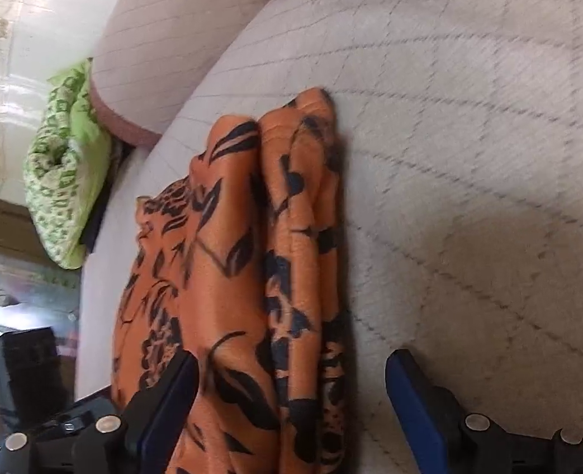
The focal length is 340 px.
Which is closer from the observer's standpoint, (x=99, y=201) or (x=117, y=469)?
(x=117, y=469)

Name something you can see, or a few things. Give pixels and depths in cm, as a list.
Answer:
- green patterned cloth [65, 171]: 54.7 cm

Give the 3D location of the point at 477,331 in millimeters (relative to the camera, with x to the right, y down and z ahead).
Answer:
(59, 29, 96)

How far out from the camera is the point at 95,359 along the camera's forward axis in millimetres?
519

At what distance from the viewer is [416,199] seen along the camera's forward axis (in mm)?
130

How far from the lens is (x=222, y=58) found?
1.419 feet

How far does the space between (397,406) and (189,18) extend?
0.495 metres

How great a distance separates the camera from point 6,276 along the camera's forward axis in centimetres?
101.2

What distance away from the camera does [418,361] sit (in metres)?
0.109

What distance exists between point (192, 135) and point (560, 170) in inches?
14.68

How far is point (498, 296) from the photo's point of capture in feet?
0.308

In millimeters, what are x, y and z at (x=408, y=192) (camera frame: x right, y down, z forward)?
(47, -18, 134)

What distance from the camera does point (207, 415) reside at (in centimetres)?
11.1

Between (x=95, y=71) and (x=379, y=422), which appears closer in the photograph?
(x=379, y=422)

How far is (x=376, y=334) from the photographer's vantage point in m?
0.126

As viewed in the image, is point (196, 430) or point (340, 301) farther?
point (340, 301)

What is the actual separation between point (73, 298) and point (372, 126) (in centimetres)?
140.2

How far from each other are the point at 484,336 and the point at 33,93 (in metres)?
1.187
